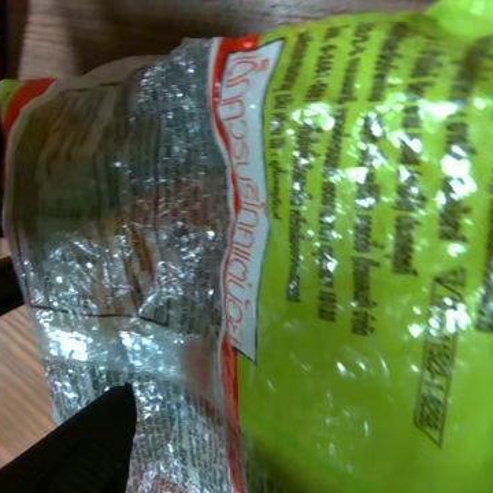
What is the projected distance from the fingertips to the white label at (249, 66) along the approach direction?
1.2 cm
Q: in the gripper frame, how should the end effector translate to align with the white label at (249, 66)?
left 0.2 cm, then up 6.7 cm
